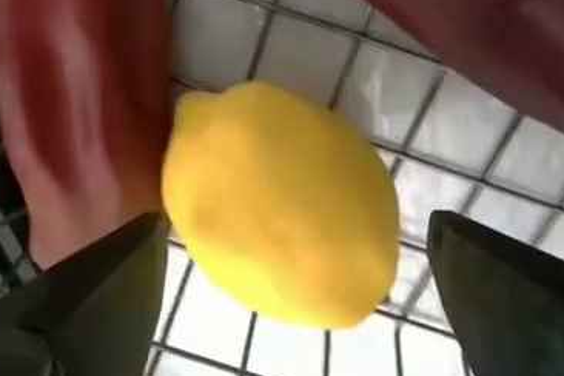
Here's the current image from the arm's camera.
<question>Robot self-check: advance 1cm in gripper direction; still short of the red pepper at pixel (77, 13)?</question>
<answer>Yes</answer>
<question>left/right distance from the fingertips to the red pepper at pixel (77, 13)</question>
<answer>5.1cm to the left</answer>
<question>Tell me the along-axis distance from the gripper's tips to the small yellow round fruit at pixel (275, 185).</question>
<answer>Around 1.3cm</answer>
